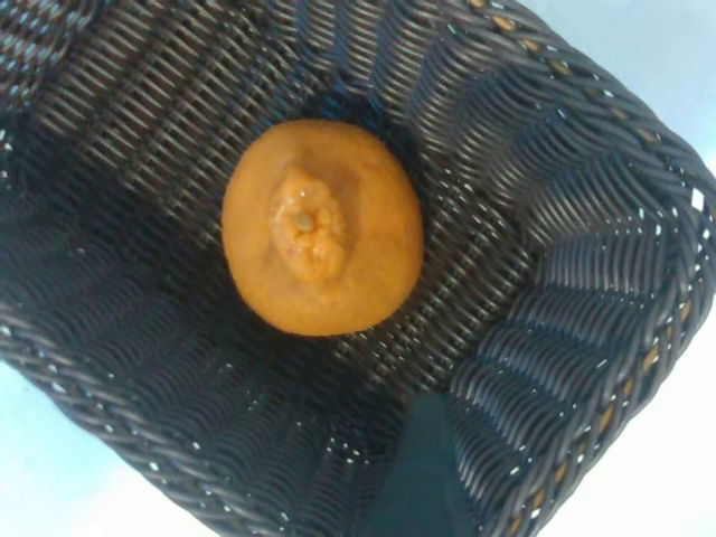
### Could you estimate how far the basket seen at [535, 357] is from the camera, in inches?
10.5 inches, roughly.

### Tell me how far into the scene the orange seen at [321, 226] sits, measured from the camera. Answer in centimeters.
23.9 centimeters.

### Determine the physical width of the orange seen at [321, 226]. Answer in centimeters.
9.5 centimeters wide.

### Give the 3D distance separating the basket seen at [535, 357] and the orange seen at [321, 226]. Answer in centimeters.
Around 11.8 centimeters.

